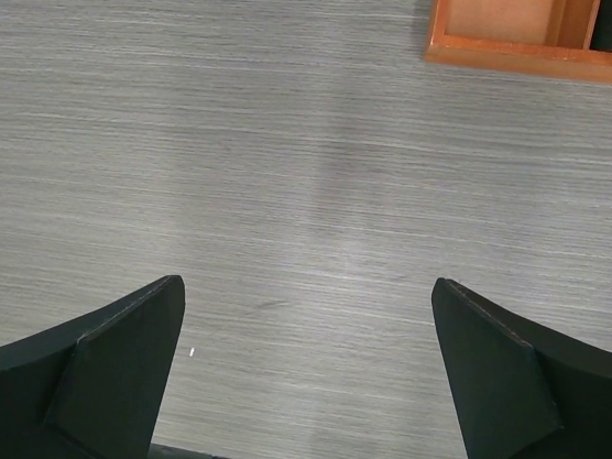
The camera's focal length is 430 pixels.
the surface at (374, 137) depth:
31.9 centimeters
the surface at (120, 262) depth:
36.8 centimeters
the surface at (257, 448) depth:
37.6 centimeters
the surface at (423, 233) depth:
32.5 centimeters
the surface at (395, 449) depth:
35.6 centimeters
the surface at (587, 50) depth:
24.7 centimeters
